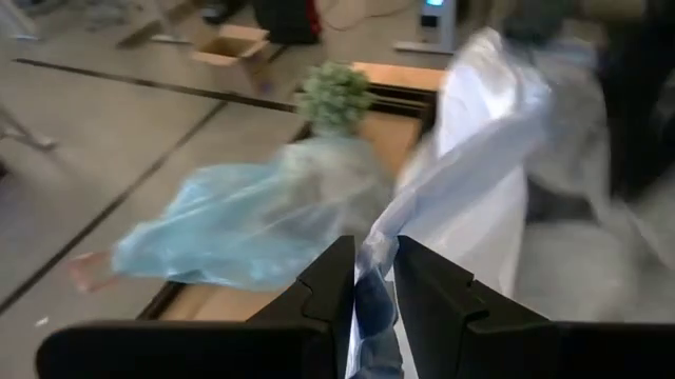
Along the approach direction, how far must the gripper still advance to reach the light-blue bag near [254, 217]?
about 351 mm
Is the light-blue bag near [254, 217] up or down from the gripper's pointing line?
down
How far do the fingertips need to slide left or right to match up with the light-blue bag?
133 mm to the left
